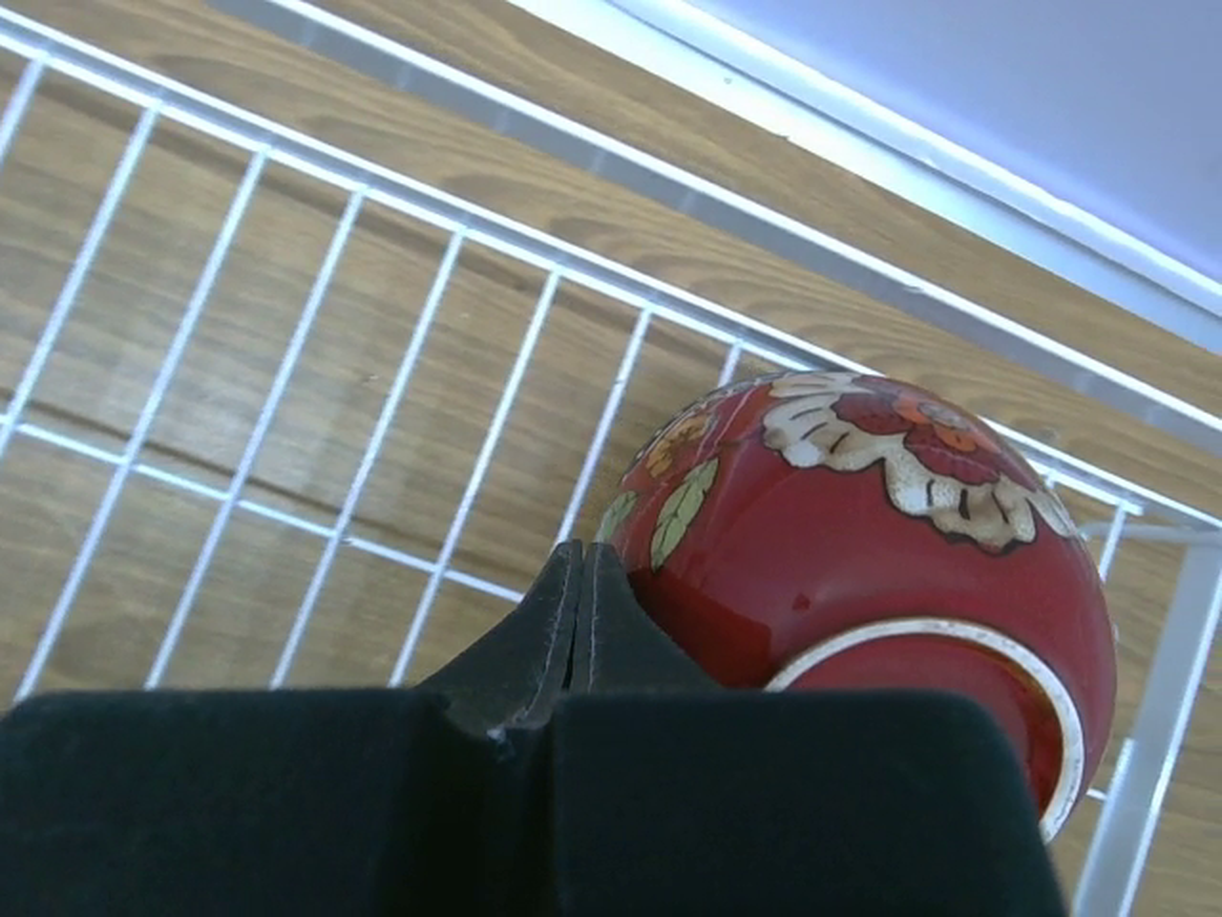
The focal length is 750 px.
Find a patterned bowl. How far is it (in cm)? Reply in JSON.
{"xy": [821, 530], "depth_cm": 10.9}
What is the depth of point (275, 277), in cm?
22.7
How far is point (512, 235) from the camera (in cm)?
18.9
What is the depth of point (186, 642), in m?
0.220
